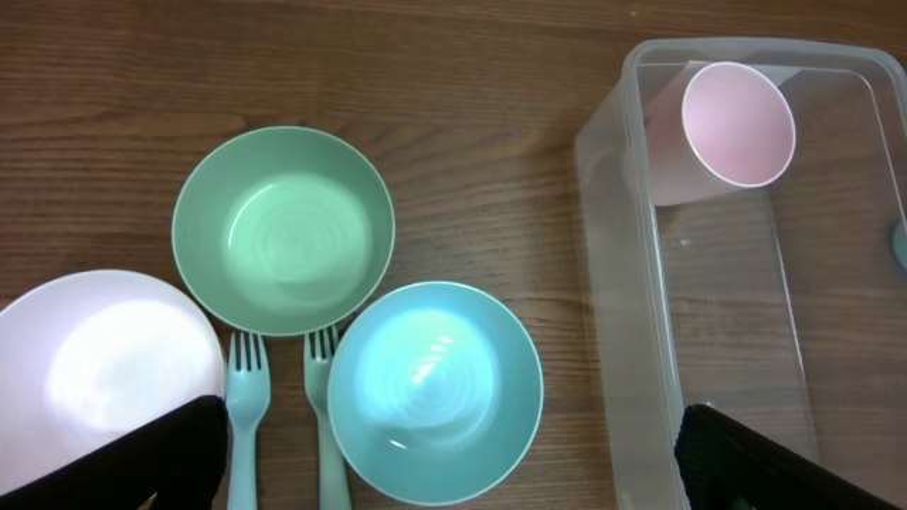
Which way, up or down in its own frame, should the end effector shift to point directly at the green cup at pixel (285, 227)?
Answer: down
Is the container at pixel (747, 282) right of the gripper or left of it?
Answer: right
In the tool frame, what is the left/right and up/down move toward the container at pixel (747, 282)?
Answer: right by 22.3 cm / down by 9.9 cm
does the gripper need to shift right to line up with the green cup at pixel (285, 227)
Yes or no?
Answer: no
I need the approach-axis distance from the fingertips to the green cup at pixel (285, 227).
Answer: 20.5 cm
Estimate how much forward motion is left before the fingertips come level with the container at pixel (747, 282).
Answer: 23.4 cm
